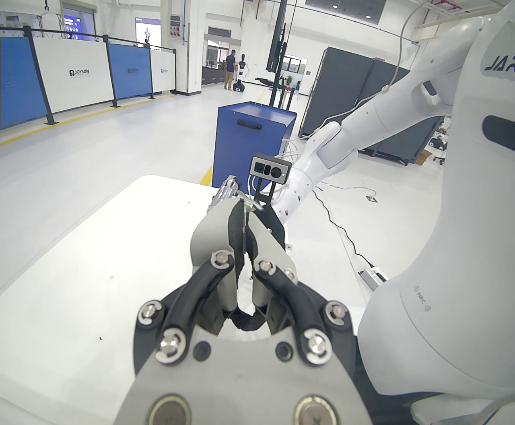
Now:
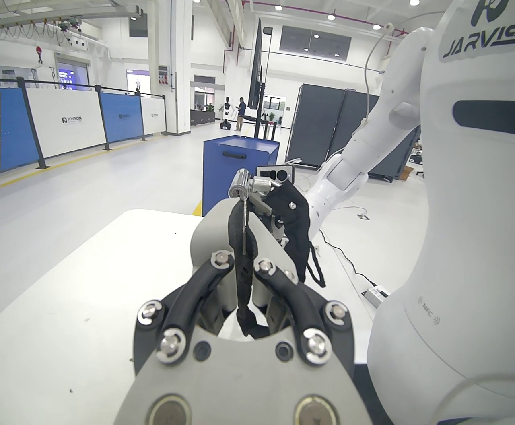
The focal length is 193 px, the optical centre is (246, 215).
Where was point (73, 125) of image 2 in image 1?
[81, 79]
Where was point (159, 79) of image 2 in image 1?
[171, 31]
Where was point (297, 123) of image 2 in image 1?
[317, 91]
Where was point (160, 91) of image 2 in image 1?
[171, 43]
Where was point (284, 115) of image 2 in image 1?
[303, 80]
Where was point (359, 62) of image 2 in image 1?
[392, 28]
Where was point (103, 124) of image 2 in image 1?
[111, 79]
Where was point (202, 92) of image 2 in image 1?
[216, 46]
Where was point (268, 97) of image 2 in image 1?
[288, 58]
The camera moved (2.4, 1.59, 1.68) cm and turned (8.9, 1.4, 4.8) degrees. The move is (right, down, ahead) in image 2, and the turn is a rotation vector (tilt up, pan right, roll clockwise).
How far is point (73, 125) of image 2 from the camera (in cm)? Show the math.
Same point in image 1: (81, 79)
Lens distortion: too large to triangulate
Estimated depth: about 299.6 cm
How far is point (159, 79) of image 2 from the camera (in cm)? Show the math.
Same point in image 1: (171, 31)
Lens distortion: too large to triangulate
Estimated depth: about 474.8 cm
